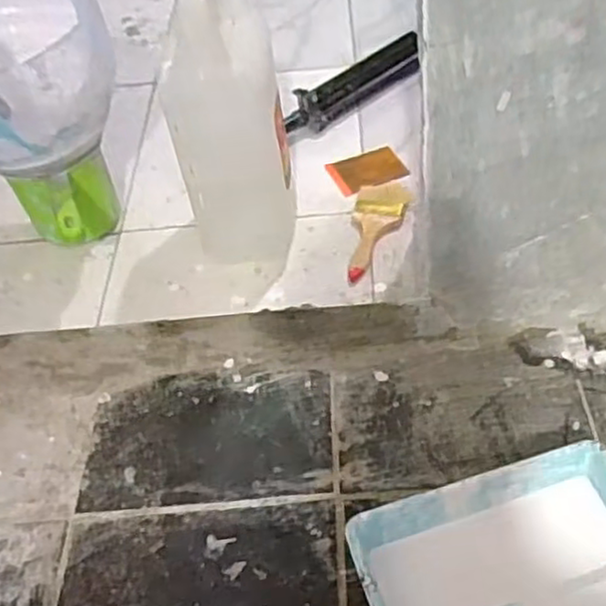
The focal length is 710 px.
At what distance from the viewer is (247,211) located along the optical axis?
909 millimetres

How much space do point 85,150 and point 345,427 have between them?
1.555ft

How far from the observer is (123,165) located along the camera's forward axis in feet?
3.844

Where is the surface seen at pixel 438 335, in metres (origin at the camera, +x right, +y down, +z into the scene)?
(0.178, 0.044, 0.920)

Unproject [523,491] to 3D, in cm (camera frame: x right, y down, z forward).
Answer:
(22.8, 19.5, 70.5)

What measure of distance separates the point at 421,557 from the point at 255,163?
1.583 feet

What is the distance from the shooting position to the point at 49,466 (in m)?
0.861

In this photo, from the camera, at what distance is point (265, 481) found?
80.9 cm

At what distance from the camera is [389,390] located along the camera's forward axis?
2.885 ft

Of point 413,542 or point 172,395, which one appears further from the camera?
point 172,395

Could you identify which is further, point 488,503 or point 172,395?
point 172,395

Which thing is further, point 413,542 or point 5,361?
point 5,361

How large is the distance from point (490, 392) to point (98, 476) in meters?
0.483

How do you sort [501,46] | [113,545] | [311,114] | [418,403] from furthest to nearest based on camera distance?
1. [311,114]
2. [418,403]
3. [113,545]
4. [501,46]

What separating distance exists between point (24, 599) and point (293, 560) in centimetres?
28.9

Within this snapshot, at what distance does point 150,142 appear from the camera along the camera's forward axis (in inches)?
46.83

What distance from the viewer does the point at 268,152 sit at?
863 millimetres

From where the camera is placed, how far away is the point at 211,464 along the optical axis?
2.748 feet

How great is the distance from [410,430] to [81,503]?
392 millimetres

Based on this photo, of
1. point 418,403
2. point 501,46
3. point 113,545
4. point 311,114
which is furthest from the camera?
point 311,114

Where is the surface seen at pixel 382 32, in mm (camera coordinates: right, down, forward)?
(152, -497, 1401)

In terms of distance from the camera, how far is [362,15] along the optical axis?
144.1 centimetres

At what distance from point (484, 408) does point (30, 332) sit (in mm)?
575
